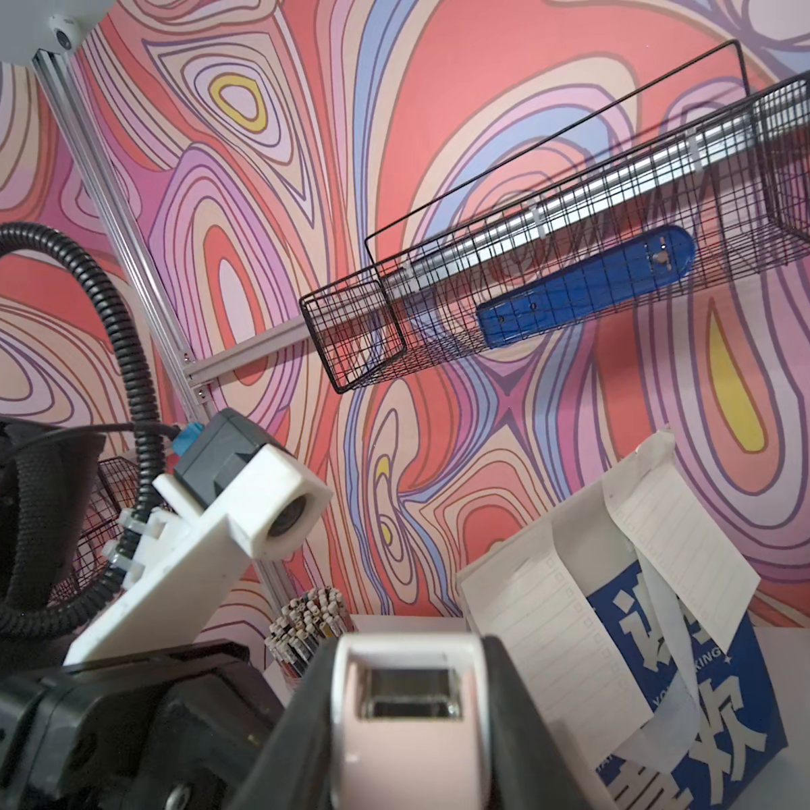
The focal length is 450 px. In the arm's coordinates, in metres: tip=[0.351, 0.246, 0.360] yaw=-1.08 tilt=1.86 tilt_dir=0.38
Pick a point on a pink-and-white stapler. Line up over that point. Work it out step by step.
Pink-and-white stapler: pixel (406, 736)
Going straight down, the gripper lands at: (419, 662)
Offset right in the image ≈ -0.003 m
Offset up in the image ≈ -0.014 m
Image right, in the arm's axes = (cos(yaw), sin(yaw)) = (cos(-1.08), sin(-1.08)) = (0.471, -0.882)
Image up, in the arm's axes = (-sin(yaw), cos(yaw)) = (0.882, 0.471)
Move = offset right × image right + offset up × image up = -0.003 × (0.471, -0.882) + (-0.014) × (0.882, 0.471) = (-0.014, -0.004) m
Goal = tip + move = (0.351, 0.246) + (-0.014, -0.004) = (0.337, 0.242) m
Length of the move = √((-0.014)² + (-0.004)²) = 0.015 m
Lined up to begin with (within 0.02 m)? 0.015 < 0.02, so yes
